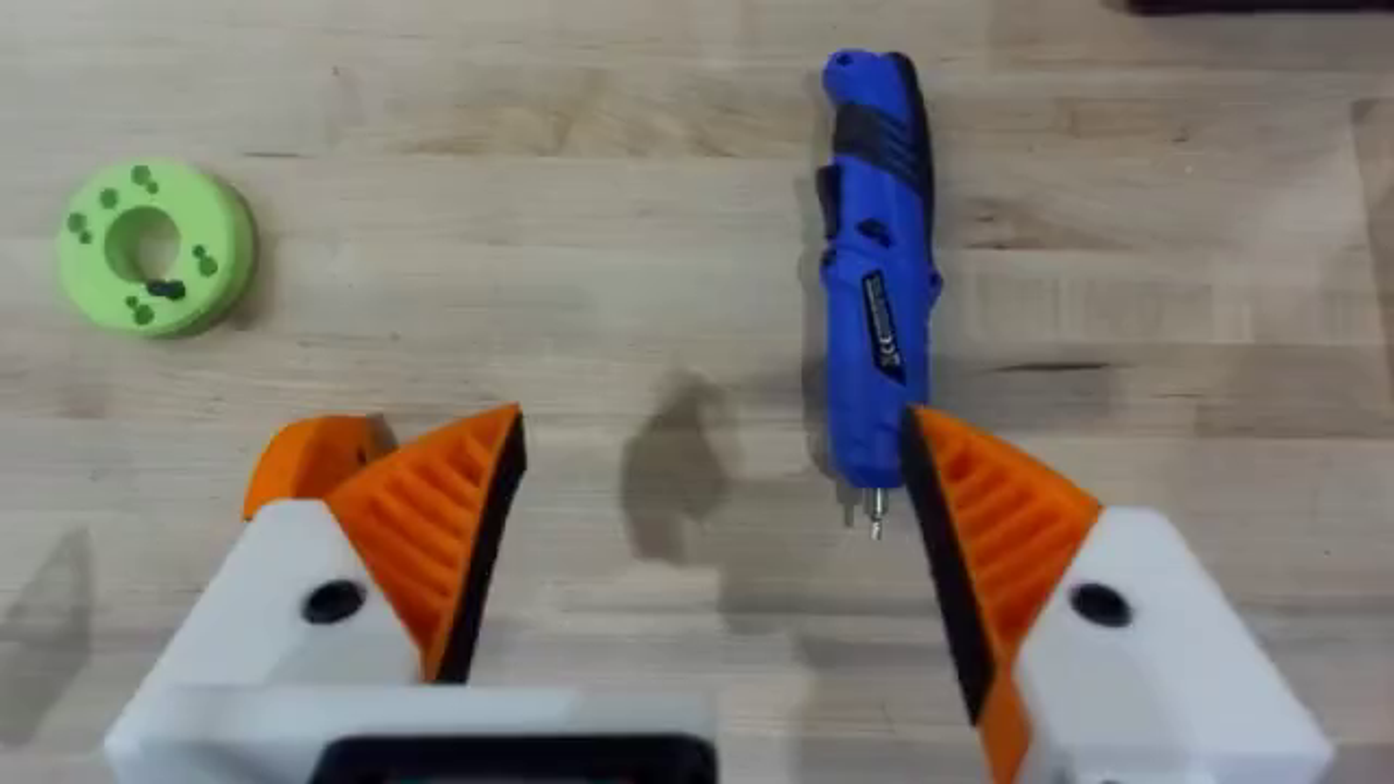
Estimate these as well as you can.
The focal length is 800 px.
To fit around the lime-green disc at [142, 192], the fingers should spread 90 mm.
